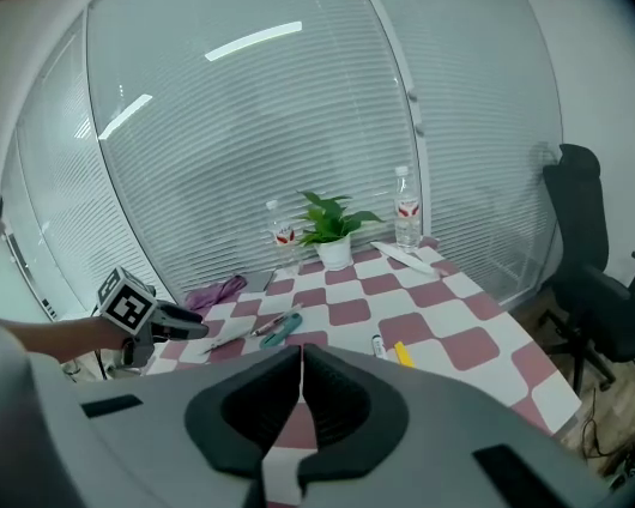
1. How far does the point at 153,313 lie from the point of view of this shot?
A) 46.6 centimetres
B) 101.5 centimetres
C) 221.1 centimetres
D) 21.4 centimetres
D) 21.4 centimetres
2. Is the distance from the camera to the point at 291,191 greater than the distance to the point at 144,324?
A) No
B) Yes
B) Yes
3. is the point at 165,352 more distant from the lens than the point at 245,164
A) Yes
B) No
B) No
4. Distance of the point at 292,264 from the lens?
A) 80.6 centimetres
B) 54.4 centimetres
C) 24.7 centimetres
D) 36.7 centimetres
B) 54.4 centimetres
